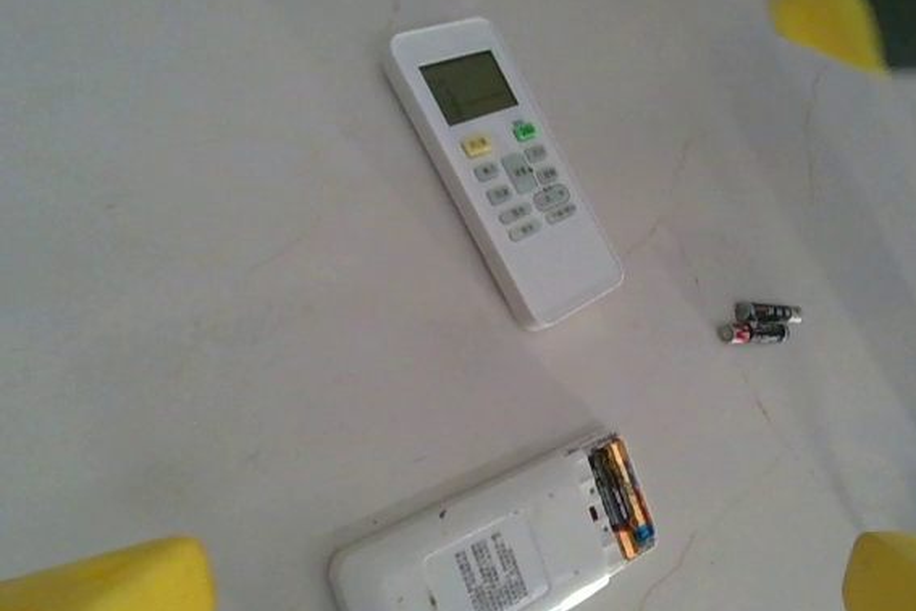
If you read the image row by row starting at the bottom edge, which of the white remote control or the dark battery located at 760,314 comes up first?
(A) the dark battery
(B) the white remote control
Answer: A
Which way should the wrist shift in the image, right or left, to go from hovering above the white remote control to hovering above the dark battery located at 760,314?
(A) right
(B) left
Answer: A
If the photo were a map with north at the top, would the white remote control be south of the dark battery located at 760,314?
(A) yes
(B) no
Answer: B
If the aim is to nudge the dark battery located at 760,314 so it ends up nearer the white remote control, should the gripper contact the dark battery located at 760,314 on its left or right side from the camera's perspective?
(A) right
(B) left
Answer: A
